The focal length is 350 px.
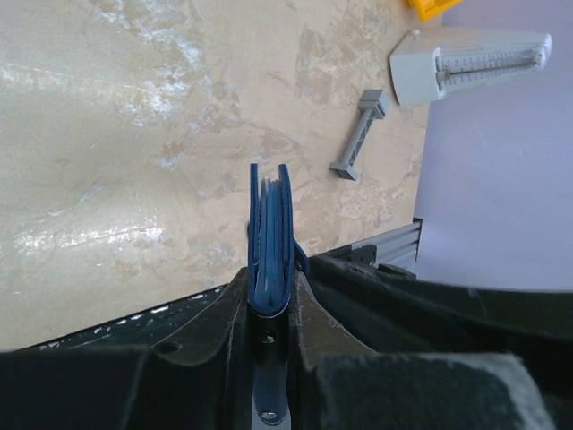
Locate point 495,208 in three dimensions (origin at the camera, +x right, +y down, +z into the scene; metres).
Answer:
(0.392, -0.019, 0.667)

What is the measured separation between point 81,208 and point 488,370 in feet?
1.01

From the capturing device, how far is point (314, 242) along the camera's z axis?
51.3 cm

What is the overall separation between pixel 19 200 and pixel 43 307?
87mm

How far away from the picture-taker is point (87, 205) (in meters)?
0.28

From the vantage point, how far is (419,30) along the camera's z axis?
56.4cm

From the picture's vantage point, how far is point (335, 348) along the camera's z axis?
2.75 inches

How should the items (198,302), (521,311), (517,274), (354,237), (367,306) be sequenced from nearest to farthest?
(521,311) < (367,306) < (198,302) < (354,237) < (517,274)

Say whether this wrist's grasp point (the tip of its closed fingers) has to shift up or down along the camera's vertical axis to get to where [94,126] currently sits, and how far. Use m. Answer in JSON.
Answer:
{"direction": "up", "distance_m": 0.096}

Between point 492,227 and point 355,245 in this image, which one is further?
point 492,227

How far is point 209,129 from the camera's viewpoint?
344 mm

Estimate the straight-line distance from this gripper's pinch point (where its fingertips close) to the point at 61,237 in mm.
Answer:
211

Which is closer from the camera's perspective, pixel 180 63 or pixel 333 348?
pixel 333 348

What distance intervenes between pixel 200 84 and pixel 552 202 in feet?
2.01

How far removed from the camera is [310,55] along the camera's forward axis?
1.389 feet

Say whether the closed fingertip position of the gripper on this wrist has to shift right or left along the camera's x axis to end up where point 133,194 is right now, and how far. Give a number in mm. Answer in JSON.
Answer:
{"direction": "left", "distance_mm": 131}

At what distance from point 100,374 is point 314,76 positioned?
17.70 inches

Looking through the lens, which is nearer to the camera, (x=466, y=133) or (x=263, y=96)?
(x=263, y=96)

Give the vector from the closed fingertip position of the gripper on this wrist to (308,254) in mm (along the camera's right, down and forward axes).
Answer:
(32, 29, 360)

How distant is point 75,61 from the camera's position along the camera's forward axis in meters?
0.25

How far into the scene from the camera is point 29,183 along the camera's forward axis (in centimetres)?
24.7

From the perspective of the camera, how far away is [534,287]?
646 millimetres

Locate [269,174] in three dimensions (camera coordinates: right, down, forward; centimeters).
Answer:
(-2.8, -5.2, 41.7)

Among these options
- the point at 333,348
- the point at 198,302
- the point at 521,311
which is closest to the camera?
the point at 333,348

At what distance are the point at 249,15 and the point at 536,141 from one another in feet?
1.77

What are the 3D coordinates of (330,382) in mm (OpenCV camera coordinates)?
(5, 20, 42)

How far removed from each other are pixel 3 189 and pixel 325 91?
0.36m
